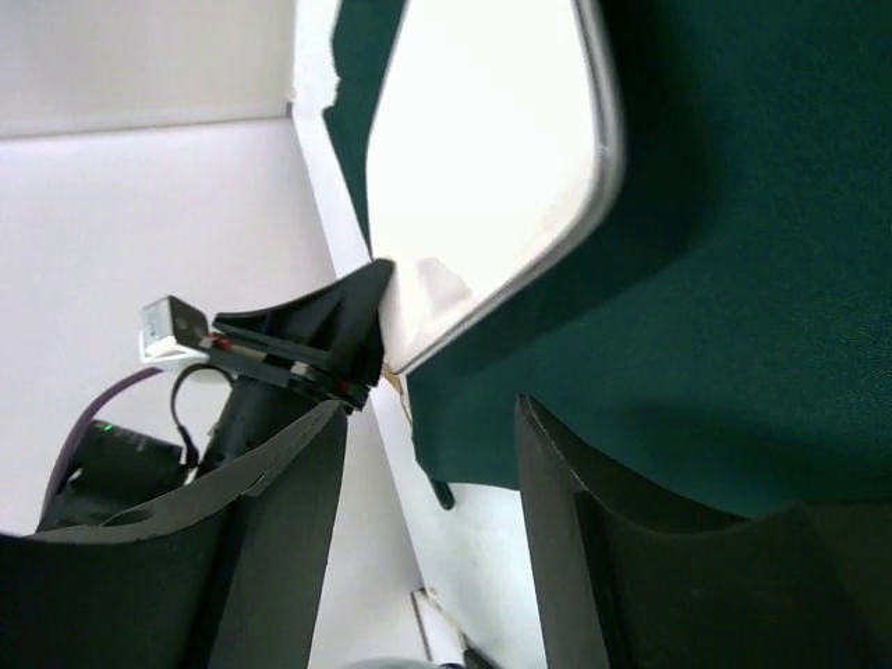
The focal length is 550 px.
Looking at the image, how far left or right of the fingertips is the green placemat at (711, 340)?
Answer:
For the green placemat at (711, 340): 8.3 cm to the right.
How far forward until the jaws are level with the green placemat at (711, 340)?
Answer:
About 2.2 cm, forward only.
